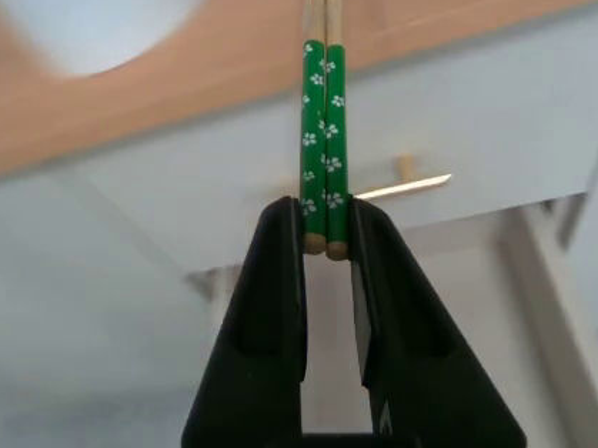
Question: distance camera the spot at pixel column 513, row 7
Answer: 26 centimetres

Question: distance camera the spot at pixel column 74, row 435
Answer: 106 centimetres

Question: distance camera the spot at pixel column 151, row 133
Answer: 31 centimetres

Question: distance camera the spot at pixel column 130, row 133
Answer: 31 centimetres

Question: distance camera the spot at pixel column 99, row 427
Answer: 106 centimetres

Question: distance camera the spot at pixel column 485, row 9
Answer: 26 centimetres

